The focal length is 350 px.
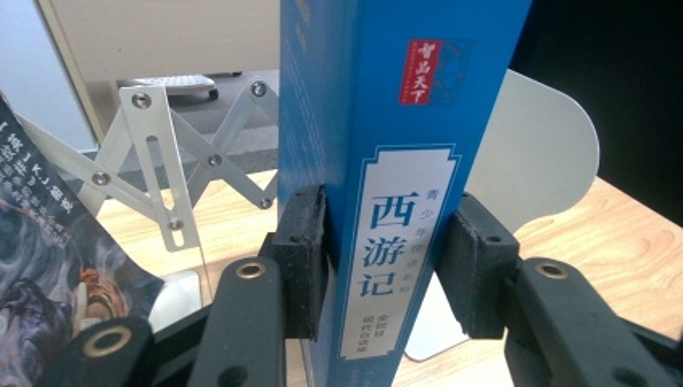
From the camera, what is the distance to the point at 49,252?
17.5 centimetres

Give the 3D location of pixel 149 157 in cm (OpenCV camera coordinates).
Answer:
(-12.3, -2.3, 22.1)

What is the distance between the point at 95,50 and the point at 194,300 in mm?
1246

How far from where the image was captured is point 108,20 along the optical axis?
1101 mm

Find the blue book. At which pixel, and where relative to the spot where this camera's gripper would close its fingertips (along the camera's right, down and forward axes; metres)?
[403, 121], offset (0.002, -0.021, -0.047)

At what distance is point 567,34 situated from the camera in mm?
1167

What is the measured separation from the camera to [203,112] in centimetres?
174.5

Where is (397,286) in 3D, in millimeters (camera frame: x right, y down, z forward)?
(14, 24, 92)

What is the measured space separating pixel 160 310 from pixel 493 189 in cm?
26.0

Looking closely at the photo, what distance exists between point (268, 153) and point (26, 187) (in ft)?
4.498

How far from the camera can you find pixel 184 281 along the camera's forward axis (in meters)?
0.275

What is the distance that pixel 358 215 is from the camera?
0.252ft

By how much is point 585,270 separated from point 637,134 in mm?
964

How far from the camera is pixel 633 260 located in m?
0.342

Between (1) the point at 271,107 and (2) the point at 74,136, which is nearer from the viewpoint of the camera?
(1) the point at 271,107

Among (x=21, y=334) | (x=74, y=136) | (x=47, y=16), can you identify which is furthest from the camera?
(x=74, y=136)

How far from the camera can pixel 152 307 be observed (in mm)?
255

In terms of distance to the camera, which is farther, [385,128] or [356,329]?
[356,329]

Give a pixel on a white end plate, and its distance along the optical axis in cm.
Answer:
(540, 152), 21.6 cm
